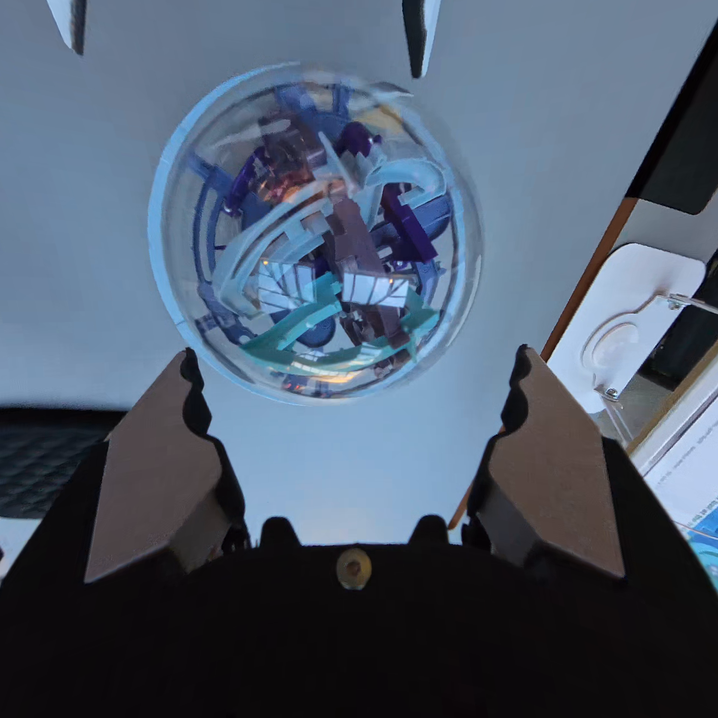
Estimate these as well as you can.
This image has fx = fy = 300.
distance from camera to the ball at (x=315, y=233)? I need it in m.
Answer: 0.12 m.
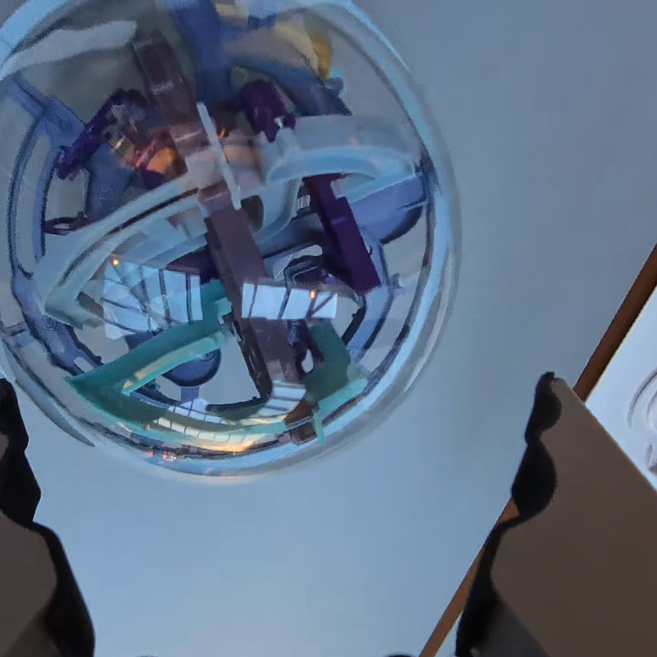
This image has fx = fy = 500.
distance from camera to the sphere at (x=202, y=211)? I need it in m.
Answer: 0.12 m.
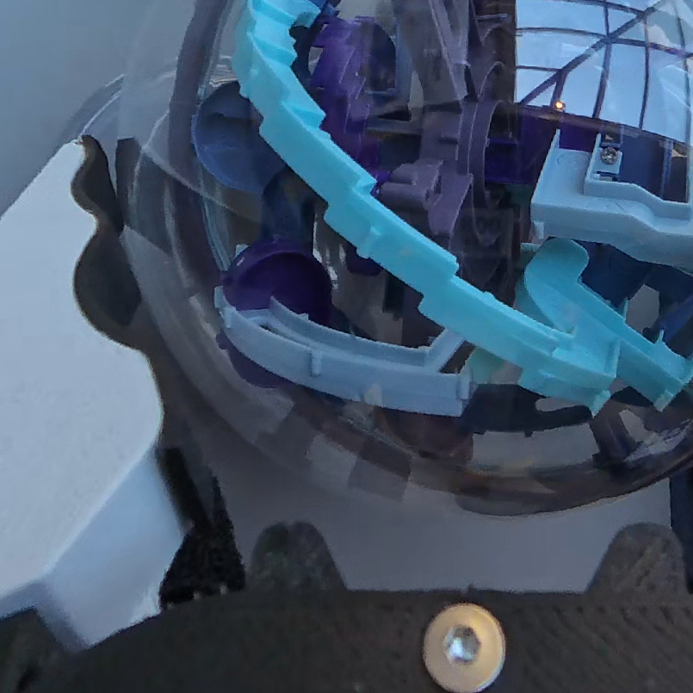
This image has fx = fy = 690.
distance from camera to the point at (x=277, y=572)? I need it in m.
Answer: 0.07 m.
